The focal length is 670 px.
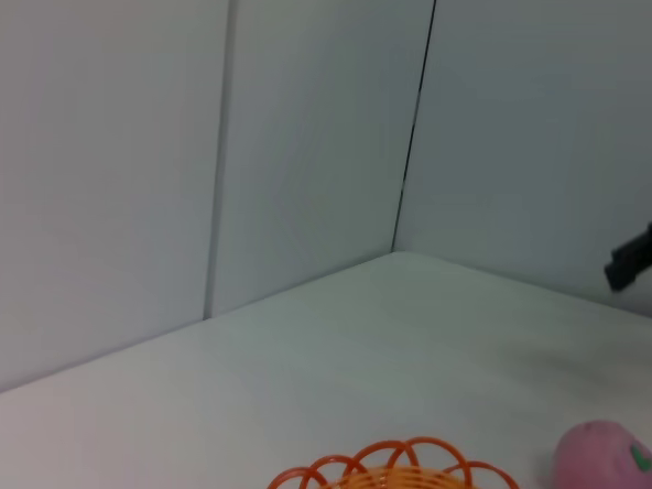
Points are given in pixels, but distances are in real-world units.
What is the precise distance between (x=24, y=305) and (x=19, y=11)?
18.2 centimetres

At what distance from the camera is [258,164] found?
0.60 metres

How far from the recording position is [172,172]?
514 millimetres

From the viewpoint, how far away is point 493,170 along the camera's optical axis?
2.702ft

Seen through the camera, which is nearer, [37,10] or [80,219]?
[37,10]

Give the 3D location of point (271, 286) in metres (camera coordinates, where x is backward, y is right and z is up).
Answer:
(-0.674, -0.055, -0.043)

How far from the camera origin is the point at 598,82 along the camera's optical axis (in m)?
0.74

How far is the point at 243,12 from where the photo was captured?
53.0 centimetres

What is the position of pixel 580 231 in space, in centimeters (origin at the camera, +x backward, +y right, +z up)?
(-79.4, 30.0, 1.5)

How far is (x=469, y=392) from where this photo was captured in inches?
20.87

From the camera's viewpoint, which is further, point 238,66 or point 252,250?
point 252,250

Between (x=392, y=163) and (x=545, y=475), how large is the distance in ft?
1.53

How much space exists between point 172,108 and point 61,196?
10.7 cm

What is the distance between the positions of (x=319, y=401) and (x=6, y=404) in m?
0.21

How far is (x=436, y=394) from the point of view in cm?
51.9

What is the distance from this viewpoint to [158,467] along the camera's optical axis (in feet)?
1.28

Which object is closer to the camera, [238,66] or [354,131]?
[238,66]
